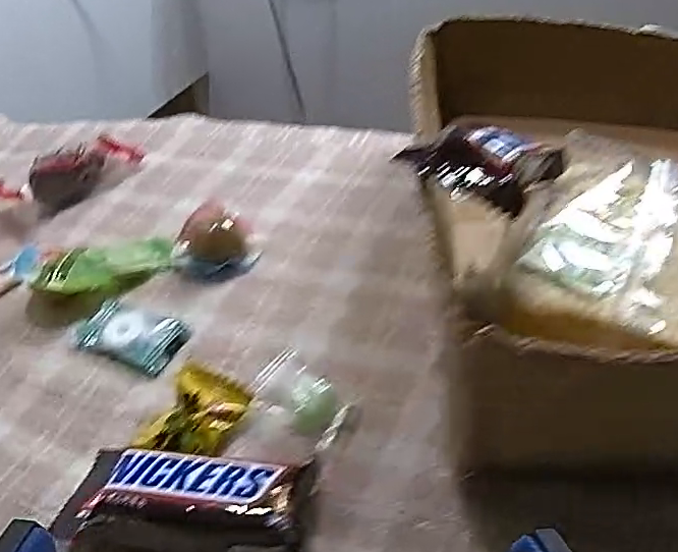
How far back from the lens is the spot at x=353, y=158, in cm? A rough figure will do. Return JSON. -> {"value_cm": 33}
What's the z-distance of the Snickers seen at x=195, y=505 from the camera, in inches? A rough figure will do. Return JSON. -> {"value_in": 6}
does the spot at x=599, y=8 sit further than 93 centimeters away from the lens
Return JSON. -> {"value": false}
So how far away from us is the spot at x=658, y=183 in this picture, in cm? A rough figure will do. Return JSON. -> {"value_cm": 21}
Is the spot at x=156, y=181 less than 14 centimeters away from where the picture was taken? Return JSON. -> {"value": false}
